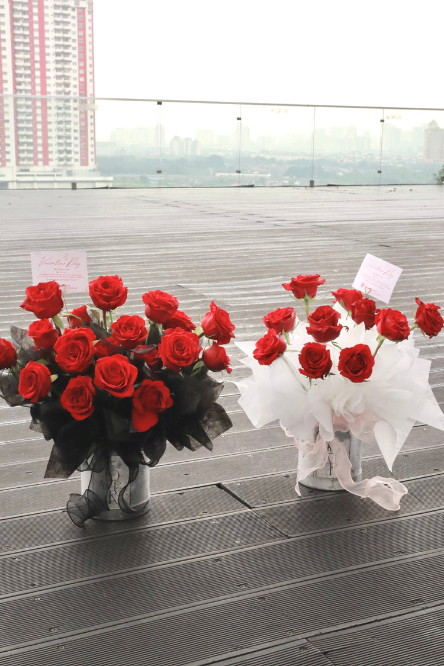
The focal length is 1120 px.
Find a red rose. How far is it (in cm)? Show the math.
Pixel: (150, 404)
Edges: (138, 430), (160, 382)
Size in the image = sqrt((160 - 138)**2 + (430 - 382)**2) = 53 px
Actual size ~ 8.2 cm
Distance from the camera = focal length * actual size / size in the image = 1120 * 8.2 / 53 = 173.3 cm
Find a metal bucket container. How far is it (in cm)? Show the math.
Pixel: (117, 486)
Edges: (81, 472), (149, 504)
Size in the image = sqrt((149 - 81)**2 + (504 - 472)**2) = 75 px
Actual size ~ 12.5 cm
Distance from the camera = focal length * actual size / size in the image = 1120 * 12.5 / 75 = 186.7 cm
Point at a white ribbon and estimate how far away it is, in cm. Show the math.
Pixel: (342, 473)
Edges: (295, 443), (399, 499)
Size in the image = sqrt((399 - 295)**2 + (499 - 443)**2) = 118 px
Actual size ~ 20.4 cm
Distance from the camera = focal length * actual size / size in the image = 1120 * 20.4 / 118 = 193.6 cm
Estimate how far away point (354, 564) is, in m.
1.772
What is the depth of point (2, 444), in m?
2.198
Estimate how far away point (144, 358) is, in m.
1.789
